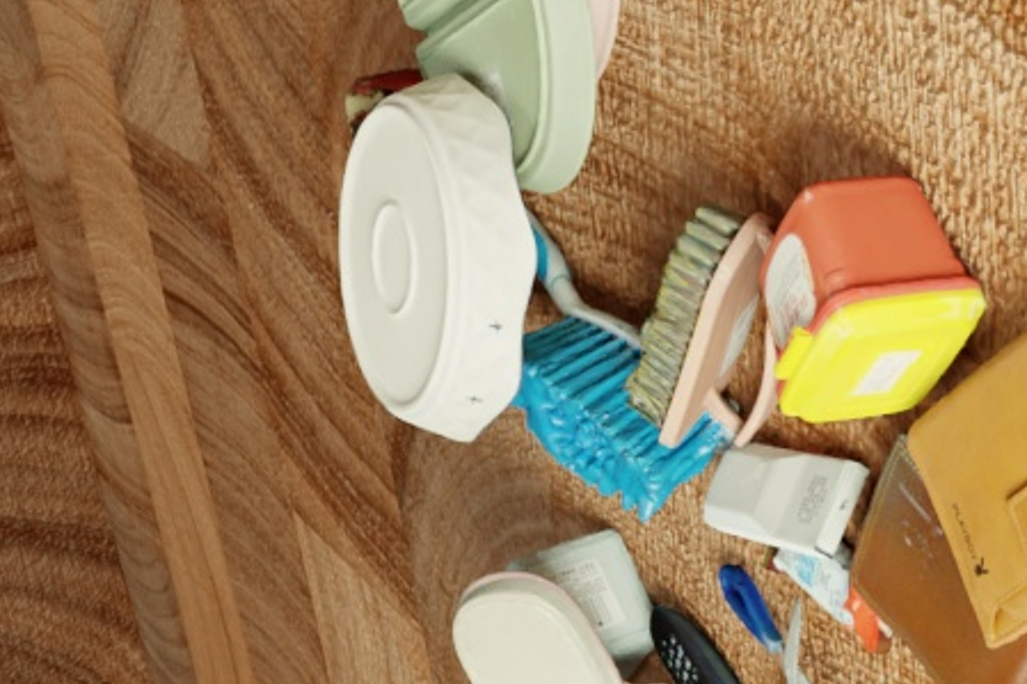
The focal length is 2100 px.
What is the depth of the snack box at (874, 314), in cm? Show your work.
Edge pixels: (879, 176), (879, 417)
Real size ~ 10.3 cm
Size in the image = 417 - 176 = 241 px
Depth = focal length * real size / size in the image = 2100 * 10.3 / 241 = 89.8 cm
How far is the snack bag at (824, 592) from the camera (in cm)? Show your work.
Edge pixels: (779, 549), (884, 646)
Real size ~ 7.2 cm
Size in the image = sqrt((884 - 779)**2 + (646 - 549)**2) = 143 px
Depth = focal length * real size / size in the image = 2100 * 7.2 / 143 = 105.7 cm
